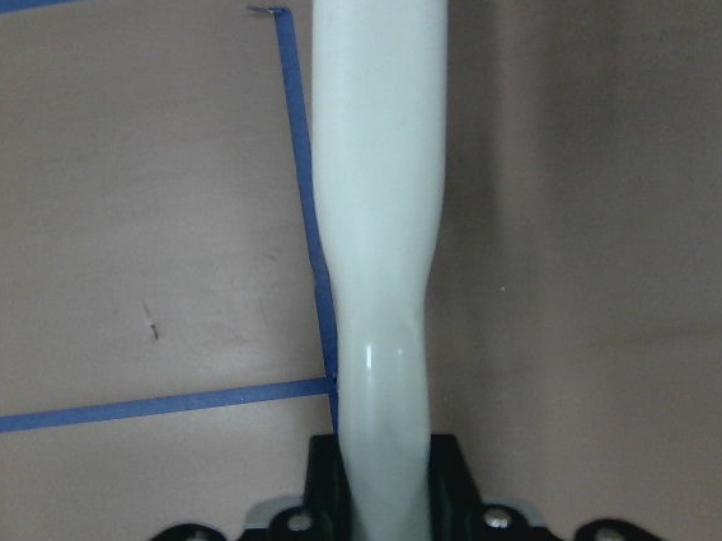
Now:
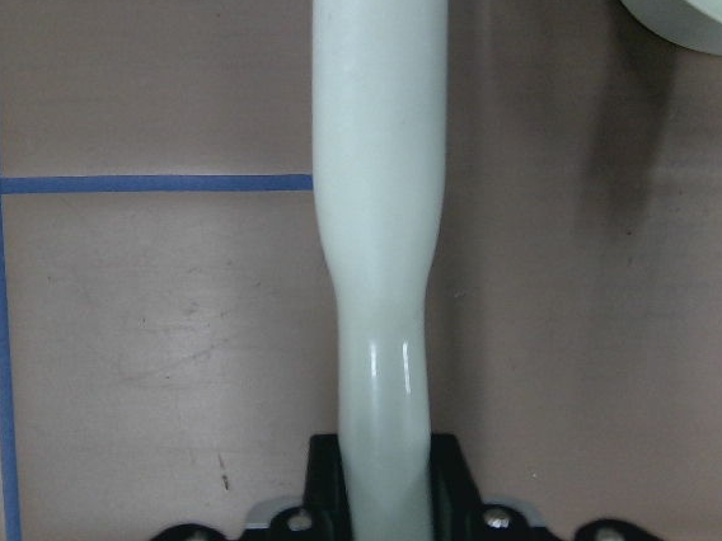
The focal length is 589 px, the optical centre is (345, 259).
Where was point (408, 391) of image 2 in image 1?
moved
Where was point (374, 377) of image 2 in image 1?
moved
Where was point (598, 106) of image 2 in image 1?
out of view
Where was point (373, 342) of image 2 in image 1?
moved
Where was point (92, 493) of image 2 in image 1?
[16, 358]
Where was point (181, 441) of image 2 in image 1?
[100, 291]
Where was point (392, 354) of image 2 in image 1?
moved
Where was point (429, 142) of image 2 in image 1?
moved
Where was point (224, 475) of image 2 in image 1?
[152, 324]
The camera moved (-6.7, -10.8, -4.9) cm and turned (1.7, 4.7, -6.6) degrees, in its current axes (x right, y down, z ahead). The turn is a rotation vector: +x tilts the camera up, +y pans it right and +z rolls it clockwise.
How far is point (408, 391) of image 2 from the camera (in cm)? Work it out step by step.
Same point in image 1: it moved, so can't triangulate
Estimated depth ≈ 15.6 cm
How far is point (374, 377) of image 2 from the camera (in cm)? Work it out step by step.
Same point in image 1: it moved, so can't triangulate
Estimated depth ≈ 15.6 cm
